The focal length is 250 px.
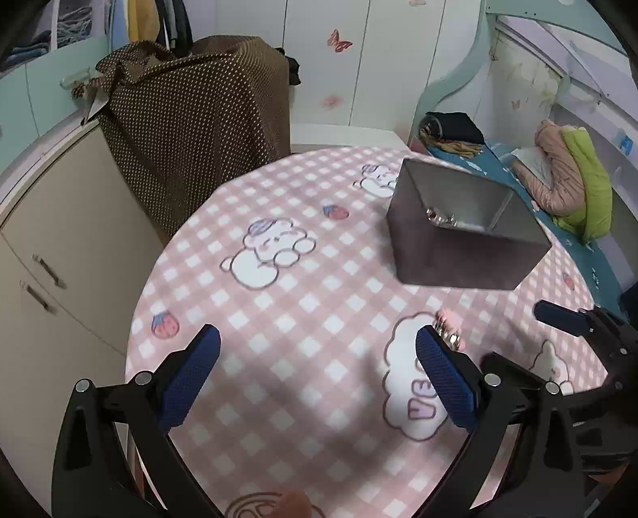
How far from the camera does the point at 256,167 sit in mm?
592

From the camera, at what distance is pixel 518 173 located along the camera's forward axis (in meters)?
1.001

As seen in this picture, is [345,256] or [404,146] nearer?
[345,256]

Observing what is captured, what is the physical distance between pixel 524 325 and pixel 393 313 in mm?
145

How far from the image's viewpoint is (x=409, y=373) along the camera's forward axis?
0.148m

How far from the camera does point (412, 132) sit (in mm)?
1241

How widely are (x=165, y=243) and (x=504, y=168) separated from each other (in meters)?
1.795

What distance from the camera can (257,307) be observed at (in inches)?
6.84

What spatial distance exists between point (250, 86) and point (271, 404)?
1.981 ft

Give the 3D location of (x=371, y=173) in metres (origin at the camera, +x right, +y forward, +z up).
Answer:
(0.068, 0.306, 0.112)

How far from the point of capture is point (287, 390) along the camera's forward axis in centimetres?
13.8

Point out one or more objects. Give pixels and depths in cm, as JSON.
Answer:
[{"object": "brown dotted cover", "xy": [197, 119], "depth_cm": 48.8}]

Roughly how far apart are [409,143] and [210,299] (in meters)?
1.475

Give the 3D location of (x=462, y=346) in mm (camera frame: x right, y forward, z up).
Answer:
(111, 160, -68)

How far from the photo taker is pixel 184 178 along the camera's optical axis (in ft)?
2.039

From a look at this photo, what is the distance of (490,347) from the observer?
159 millimetres

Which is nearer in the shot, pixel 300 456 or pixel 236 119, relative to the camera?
pixel 300 456

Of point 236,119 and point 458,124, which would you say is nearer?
point 236,119
